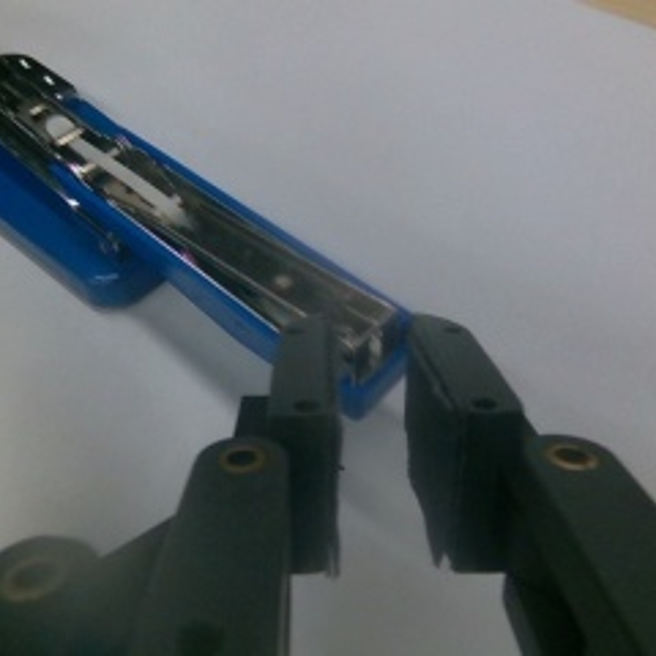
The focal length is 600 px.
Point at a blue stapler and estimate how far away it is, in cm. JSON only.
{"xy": [121, 222], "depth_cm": 15.5}
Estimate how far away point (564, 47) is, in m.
0.251
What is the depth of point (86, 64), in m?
0.253
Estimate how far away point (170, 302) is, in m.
0.175
